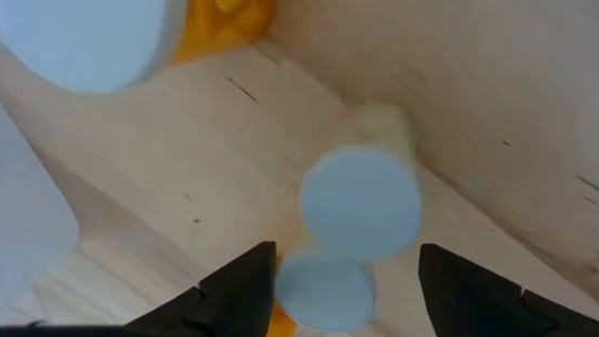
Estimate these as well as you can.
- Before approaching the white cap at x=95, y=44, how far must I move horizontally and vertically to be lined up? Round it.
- 6 cm to the left, 6 cm up
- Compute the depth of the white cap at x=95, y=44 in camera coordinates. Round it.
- 7 cm
